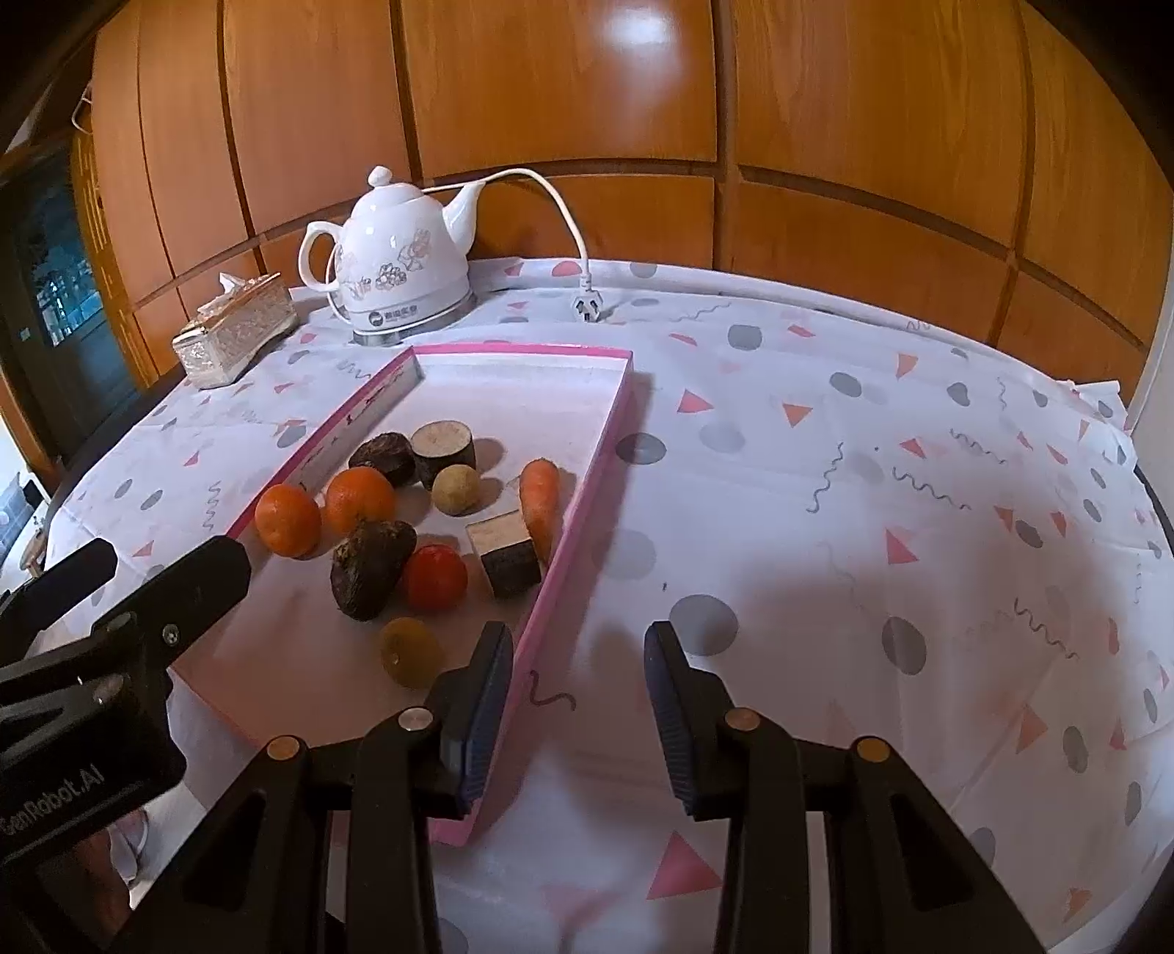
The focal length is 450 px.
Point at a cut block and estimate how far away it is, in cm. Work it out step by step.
Location: (506, 555)
Opposite edges: (492, 517), (522, 593)
Size in pixels = √((522 - 492)² + (593 - 517)²) = 82 px
Physical size ≈ 3.6 cm
Distance from the camera = focal length · physical size / size in pixels = 450 · 3.6 / 82 = 19.8 cm
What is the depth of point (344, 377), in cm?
38.1
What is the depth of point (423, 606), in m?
0.186
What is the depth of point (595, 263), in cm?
46.9
